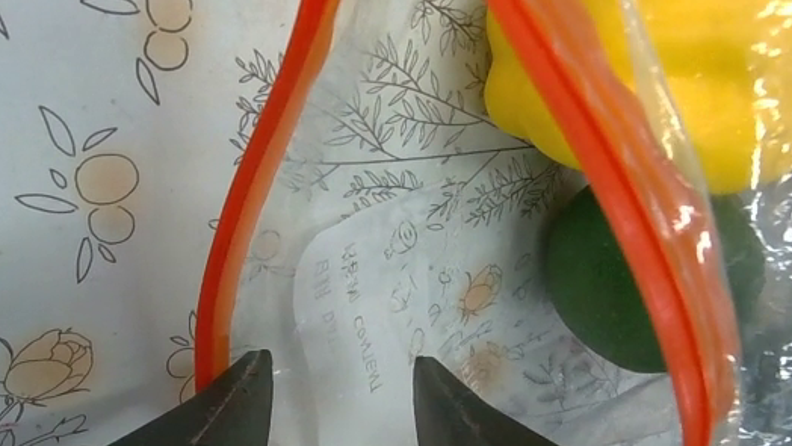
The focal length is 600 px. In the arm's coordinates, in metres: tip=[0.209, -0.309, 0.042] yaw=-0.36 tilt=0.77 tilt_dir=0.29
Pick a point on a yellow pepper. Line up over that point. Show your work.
Yellow pepper: at (745, 49)
Going straight down, the gripper lands at: (288, 330)
Offset right in the picture ≈ 0.087 m
Offset up in the picture ≈ 0.073 m
Picture right, in the arm's axes = (cos(yaw), sin(yaw)) = (cos(-0.36), sin(-0.36)) = (0.936, -0.352)
Picture up, in the arm's axes = (-sin(yaw), cos(yaw)) = (0.352, 0.936)
Move = offset right × picture right + offset up × picture up = 0.087 × (0.936, -0.352) + 0.073 × (0.352, 0.936) = (0.107, 0.038) m
Goal = tip + move = (0.209, -0.309) + (0.107, 0.038) = (0.316, -0.271) m
Length of the move = √(0.107² + 0.038²) = 0.114 m
Already lined up (within 0.02 m)? 0.114 ≥ 0.02, so no
